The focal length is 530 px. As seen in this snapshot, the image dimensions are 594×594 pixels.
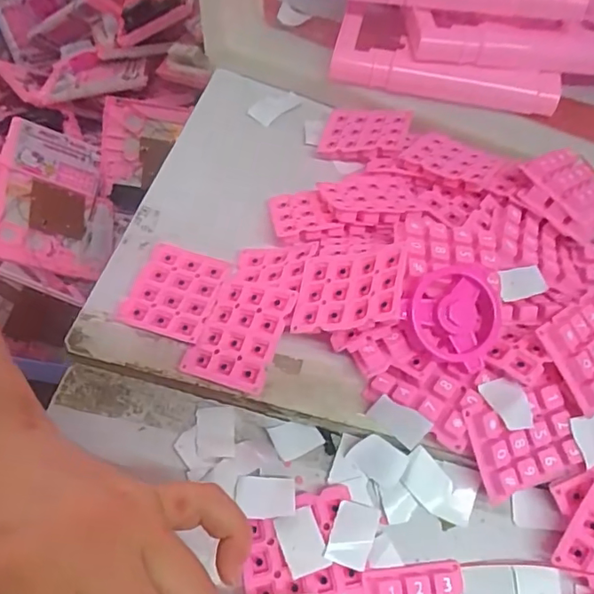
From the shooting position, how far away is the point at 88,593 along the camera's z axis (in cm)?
16.1

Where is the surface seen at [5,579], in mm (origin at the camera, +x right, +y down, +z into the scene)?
(-87, 84, 154)

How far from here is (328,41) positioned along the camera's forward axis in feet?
1.424

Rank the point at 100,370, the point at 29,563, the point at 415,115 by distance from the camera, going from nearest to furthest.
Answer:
the point at 29,563 → the point at 100,370 → the point at 415,115

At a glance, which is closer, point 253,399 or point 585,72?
point 253,399

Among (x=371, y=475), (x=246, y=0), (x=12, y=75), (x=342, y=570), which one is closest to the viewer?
(x=342, y=570)

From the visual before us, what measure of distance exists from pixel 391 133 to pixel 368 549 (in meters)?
0.271

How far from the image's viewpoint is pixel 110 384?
0.304 metres

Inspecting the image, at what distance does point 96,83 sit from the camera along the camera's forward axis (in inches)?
32.52

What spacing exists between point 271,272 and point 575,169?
20.6cm

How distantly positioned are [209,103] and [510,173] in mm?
230

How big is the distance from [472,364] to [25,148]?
70.9 cm

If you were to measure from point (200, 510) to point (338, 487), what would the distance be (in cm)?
8.6

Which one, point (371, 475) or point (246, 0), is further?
point (246, 0)

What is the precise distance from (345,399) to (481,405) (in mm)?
70

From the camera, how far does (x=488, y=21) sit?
38.7 cm

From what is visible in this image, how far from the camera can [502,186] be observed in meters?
0.345

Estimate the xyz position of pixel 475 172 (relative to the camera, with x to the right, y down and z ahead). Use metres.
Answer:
(0.114, -0.079, 0.345)

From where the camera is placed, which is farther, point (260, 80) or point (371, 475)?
point (260, 80)

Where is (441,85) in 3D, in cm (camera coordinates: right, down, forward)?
(10.5, -15.2, 39.5)

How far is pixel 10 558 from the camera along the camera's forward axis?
0.156m

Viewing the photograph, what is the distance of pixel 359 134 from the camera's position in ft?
1.283

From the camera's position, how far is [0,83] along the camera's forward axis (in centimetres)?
95.7
